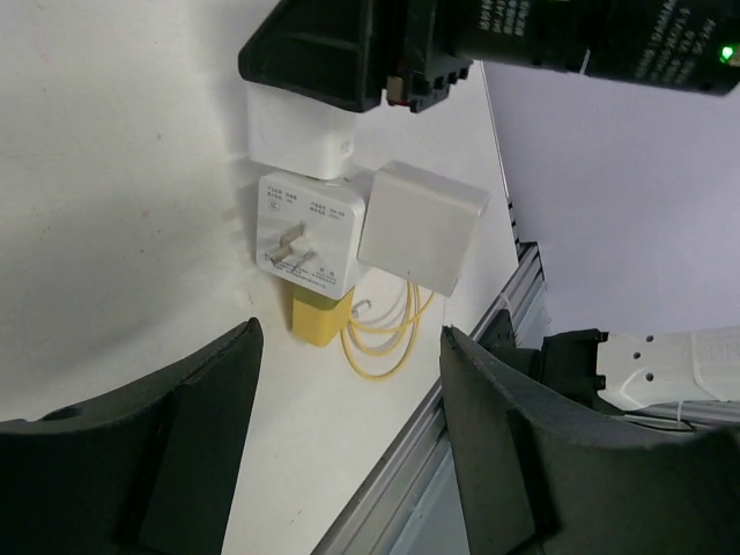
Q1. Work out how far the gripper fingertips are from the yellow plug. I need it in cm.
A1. 12.5

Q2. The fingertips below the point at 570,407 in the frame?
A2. no

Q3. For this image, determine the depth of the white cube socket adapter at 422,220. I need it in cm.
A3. 21.9

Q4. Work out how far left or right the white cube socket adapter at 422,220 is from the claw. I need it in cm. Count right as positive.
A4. 3.1

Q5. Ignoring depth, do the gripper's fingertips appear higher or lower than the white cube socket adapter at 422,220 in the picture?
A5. lower

